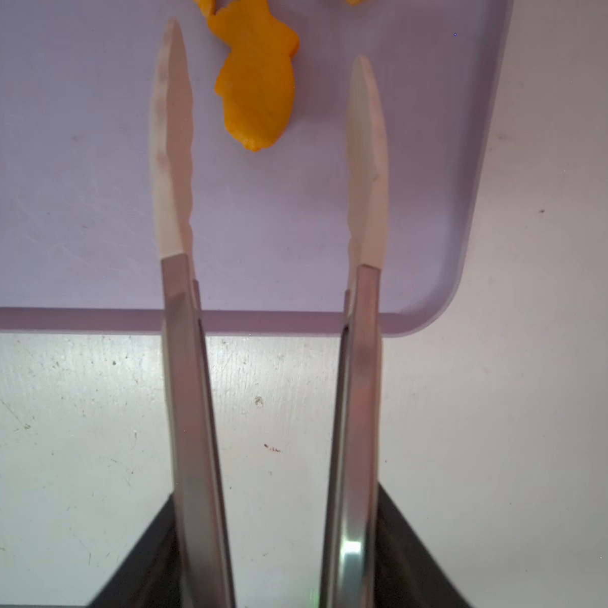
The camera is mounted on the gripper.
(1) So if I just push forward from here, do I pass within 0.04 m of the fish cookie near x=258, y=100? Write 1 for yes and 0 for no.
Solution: 0
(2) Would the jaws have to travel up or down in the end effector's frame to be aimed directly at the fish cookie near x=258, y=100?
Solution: up
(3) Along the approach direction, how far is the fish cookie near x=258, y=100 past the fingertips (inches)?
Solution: 4.3
